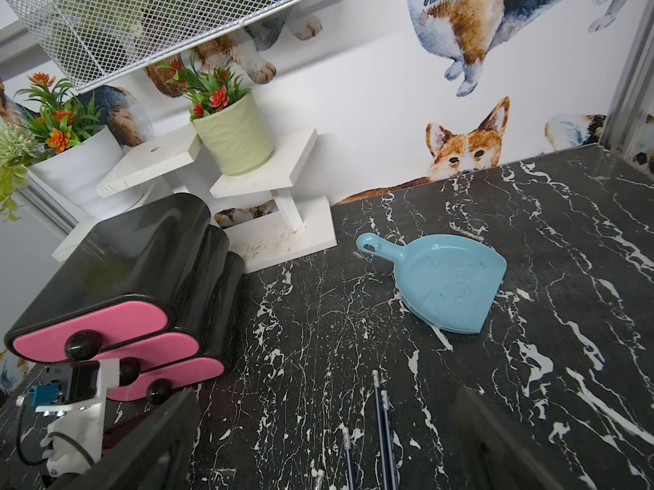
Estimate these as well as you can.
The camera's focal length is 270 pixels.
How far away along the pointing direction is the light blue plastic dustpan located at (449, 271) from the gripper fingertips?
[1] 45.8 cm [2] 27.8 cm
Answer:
2
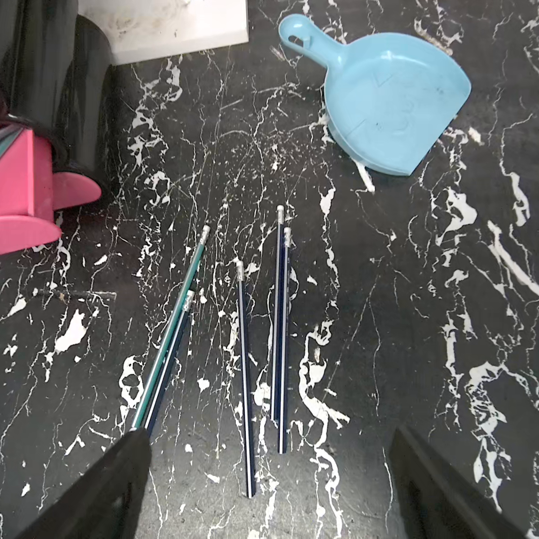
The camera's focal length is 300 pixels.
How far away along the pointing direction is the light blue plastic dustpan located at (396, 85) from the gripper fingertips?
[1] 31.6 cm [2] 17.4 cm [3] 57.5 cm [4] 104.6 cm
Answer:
1
